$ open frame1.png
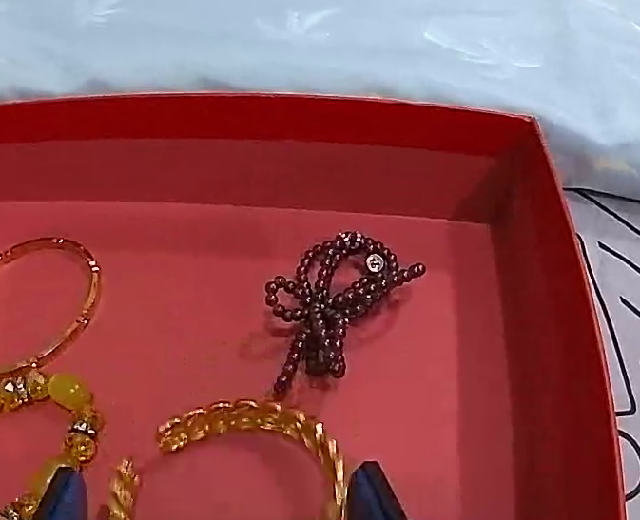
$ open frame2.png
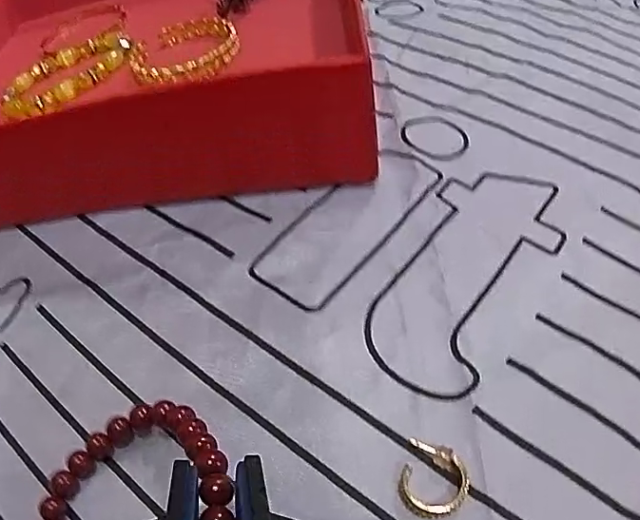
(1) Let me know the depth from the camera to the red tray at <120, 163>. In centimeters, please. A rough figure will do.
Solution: Estimated at 20 centimetres.
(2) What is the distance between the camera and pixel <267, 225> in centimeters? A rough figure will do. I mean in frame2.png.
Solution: Its depth is about 20 centimetres.
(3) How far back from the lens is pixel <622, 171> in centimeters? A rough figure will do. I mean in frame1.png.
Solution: I'd say 20 centimetres.
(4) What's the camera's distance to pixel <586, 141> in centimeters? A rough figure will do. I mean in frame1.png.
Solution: Maybe 20 centimetres.
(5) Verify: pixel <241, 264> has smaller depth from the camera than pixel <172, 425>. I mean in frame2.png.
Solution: no
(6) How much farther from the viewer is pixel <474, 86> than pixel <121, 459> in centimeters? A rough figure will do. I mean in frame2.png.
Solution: Approximately 10 centimetres.
